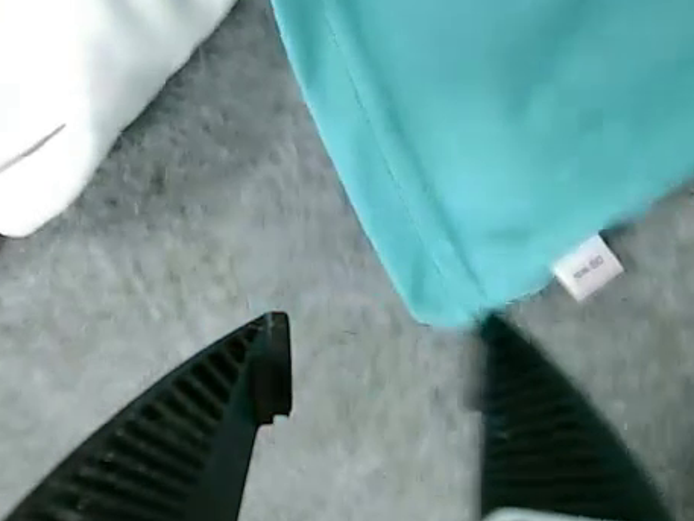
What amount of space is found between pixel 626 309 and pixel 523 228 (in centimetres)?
3.7

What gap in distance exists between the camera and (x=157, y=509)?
3.33 inches

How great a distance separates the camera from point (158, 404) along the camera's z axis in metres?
0.103

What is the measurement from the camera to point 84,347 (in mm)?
216

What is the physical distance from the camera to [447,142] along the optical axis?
17.8cm

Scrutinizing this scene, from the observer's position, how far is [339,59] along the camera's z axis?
6.71 inches

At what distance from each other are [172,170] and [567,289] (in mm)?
115

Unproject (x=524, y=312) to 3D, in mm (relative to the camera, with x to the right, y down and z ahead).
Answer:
(49, 14, 196)

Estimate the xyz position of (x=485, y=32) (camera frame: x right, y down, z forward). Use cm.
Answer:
(3.4, -5.5, 16.7)

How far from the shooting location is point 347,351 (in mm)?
205

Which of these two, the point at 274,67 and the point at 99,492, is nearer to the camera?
the point at 99,492

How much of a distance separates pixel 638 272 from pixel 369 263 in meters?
0.071

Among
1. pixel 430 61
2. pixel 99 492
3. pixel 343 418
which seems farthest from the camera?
pixel 343 418

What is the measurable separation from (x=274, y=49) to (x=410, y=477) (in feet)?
0.433

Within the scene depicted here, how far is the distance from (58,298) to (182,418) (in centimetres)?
13.0

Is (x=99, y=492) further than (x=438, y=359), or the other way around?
(x=438, y=359)

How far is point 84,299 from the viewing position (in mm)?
211

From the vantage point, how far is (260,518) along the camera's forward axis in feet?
0.745

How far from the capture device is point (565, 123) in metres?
0.173

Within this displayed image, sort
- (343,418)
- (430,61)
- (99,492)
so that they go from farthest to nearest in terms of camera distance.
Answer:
(343,418) > (430,61) > (99,492)

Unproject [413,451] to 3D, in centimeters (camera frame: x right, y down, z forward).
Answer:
(2.0, 5.7, 21.2)

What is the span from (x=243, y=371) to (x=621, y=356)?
4.90 inches

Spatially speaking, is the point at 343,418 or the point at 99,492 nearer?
the point at 99,492
